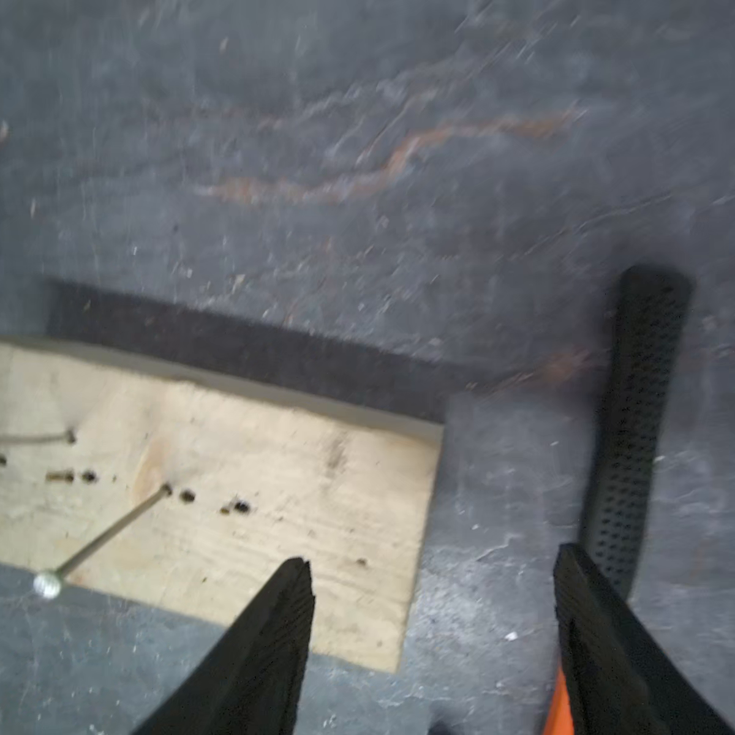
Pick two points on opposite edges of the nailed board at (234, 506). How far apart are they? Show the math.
Actual span ≈ 17.0 cm
Endpoints: (0, 451), (419, 550)
Span in the image = √((419 - 0)² + (550 - 451)²) = 431 px
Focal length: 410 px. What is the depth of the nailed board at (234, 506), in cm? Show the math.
Distance from the camera = focal length · actual span / span in the image = 410 · 17.0 / 431 = 16.2 cm
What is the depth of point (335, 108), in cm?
19.0
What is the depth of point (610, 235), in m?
0.180
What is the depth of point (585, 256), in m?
0.181
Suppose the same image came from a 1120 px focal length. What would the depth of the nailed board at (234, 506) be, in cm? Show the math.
Distance from the camera = focal length · actual span / span in the image = 1120 · 17.0 / 431 = 44.2 cm
